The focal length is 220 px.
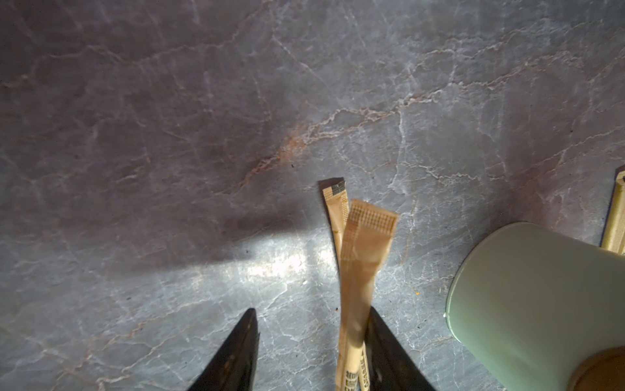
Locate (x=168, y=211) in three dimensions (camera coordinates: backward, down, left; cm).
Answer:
(-10.2, 0.8, 6.6)

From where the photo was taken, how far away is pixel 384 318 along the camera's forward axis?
0.505 feet

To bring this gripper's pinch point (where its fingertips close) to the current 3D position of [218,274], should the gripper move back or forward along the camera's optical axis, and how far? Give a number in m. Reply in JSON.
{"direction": "forward", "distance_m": 0.021}

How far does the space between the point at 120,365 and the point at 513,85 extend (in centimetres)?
26.6

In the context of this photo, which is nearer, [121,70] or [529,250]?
[121,70]

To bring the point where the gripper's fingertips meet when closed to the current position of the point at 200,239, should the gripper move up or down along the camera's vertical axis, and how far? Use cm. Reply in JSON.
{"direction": "up", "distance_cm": 2.9}

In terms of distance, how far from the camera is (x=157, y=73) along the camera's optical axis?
8.8 cm

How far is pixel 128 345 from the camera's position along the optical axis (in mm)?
113

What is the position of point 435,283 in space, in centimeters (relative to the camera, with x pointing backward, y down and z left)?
(-15.8, 6.0, -9.0)

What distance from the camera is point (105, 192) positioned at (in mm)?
94

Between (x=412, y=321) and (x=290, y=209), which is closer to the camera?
(x=290, y=209)

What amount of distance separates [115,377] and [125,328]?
2.9 centimetres

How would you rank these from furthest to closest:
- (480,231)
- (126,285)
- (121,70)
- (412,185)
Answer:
(480,231) > (412,185) > (126,285) > (121,70)

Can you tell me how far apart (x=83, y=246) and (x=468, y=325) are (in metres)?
0.22

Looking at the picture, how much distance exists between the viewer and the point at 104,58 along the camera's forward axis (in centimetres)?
8.3

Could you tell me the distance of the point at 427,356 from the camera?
6.95 inches

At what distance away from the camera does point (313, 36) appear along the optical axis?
0.324 ft

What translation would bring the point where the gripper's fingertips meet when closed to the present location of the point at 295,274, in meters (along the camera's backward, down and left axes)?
(-0.032, -0.007, 0.009)

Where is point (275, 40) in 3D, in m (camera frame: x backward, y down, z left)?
(-0.096, -0.062, 0.015)

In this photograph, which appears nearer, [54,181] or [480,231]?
[54,181]

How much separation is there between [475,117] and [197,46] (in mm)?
151

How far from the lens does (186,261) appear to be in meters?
0.11

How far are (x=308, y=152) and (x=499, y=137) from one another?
0.409ft

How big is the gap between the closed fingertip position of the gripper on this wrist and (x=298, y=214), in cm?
4.7

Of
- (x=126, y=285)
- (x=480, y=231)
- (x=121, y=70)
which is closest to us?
(x=121, y=70)

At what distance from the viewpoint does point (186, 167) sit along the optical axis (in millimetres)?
99

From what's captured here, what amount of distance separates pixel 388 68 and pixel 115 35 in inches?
4.59
